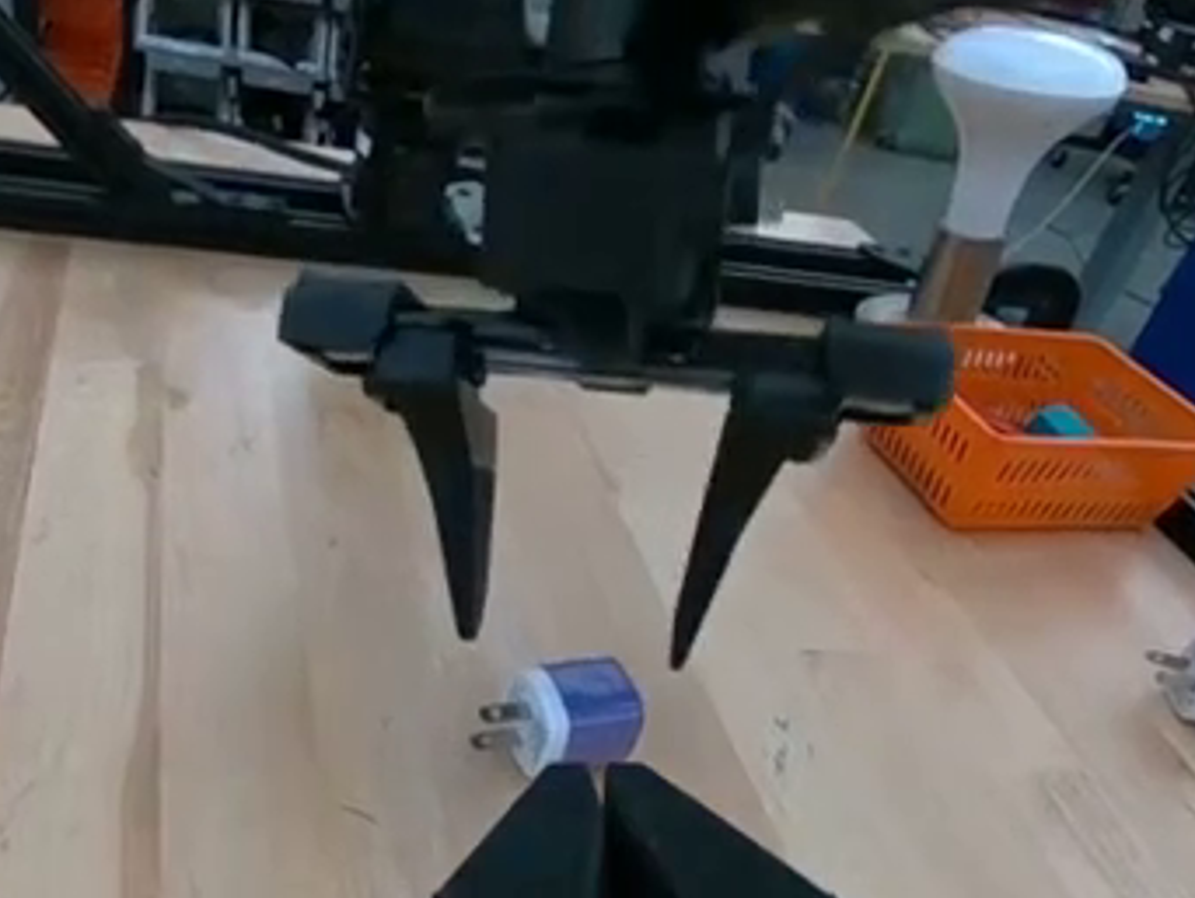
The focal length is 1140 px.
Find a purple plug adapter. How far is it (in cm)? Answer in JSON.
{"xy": [574, 714], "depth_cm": 33.7}
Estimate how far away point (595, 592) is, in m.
0.436
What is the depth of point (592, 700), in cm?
34.1
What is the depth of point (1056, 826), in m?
0.385
